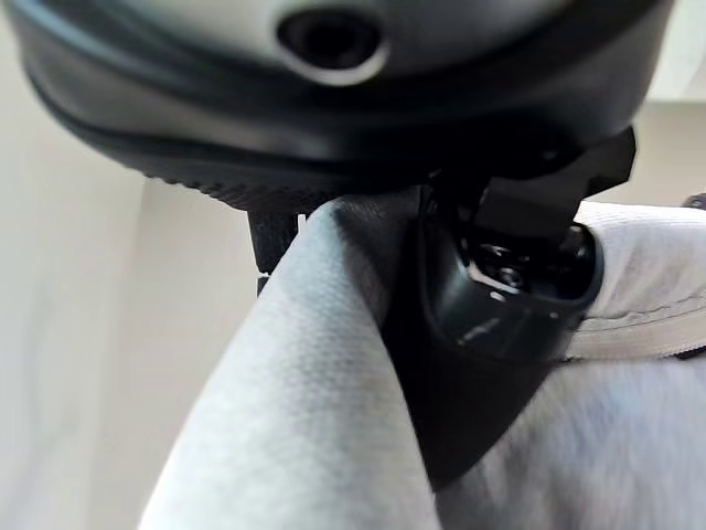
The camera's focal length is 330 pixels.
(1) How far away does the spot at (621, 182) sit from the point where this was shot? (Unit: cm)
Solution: 7.2 centimetres
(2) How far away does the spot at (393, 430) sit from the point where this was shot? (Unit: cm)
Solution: 6.1 centimetres
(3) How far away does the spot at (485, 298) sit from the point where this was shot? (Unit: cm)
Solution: 6.0 centimetres
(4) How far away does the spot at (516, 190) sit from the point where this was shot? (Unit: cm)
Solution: 6.4 centimetres
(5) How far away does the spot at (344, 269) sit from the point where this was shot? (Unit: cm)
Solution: 7.0 centimetres
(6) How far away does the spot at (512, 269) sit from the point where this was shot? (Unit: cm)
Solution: 6.5 centimetres
